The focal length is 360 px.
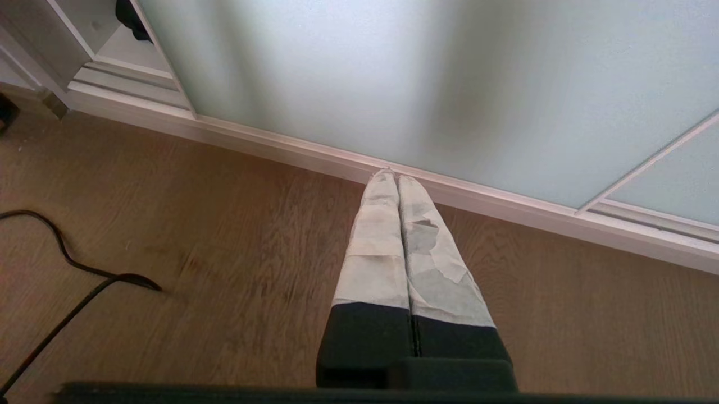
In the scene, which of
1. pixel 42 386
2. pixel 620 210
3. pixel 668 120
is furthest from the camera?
pixel 620 210

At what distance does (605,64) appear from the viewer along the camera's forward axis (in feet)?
1.433

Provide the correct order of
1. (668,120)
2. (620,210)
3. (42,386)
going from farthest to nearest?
(620,210), (42,386), (668,120)

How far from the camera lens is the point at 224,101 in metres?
0.698

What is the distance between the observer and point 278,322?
0.676 metres

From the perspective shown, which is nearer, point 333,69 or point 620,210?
point 333,69

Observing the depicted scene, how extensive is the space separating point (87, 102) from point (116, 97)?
8.6 cm

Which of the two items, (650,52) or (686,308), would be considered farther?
(686,308)

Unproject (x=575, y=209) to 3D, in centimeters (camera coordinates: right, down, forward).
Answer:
(43.1, 1.2, 71.8)

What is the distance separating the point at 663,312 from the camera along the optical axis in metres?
0.747

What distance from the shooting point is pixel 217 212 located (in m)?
0.757

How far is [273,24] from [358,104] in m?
0.179

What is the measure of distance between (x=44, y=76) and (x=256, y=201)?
51.4 cm

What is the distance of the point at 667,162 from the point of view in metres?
0.557

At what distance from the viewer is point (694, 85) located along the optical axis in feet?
1.427

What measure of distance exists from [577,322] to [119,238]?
942 millimetres

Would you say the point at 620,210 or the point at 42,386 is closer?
the point at 42,386

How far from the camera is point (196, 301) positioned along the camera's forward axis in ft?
2.231

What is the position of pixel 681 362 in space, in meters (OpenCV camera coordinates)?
(0.638, 0.317, 0.706)

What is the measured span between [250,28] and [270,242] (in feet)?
1.316

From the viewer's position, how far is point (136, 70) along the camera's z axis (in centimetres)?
80.9

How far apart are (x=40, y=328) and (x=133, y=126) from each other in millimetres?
450

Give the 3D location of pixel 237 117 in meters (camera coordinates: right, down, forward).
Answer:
(-0.253, -0.177, 0.736)
